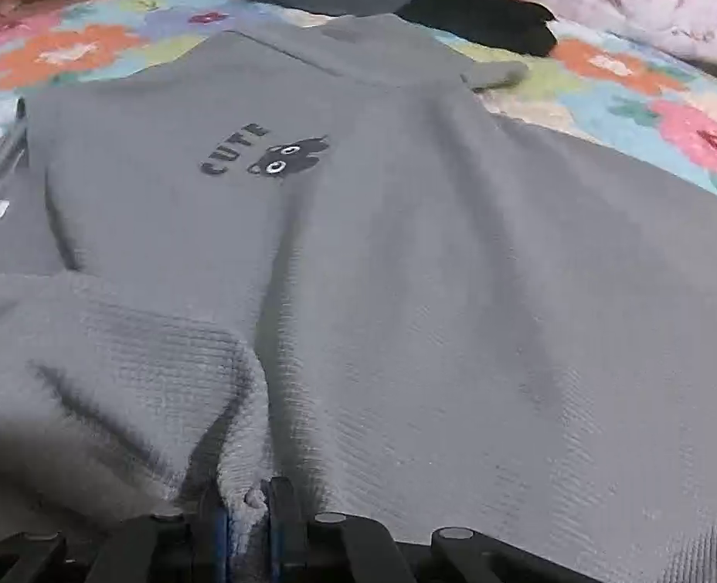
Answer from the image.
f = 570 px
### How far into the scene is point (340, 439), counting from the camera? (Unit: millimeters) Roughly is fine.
approximately 187 millimeters

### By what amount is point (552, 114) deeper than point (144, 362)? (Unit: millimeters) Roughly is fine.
approximately 295 millimeters

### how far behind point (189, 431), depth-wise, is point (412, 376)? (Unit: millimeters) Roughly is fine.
approximately 79 millimeters

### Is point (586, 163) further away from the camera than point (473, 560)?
yes

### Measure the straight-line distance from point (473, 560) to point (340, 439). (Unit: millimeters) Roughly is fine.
approximately 110 millimeters

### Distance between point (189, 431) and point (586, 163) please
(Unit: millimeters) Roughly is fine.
approximately 320 millimeters

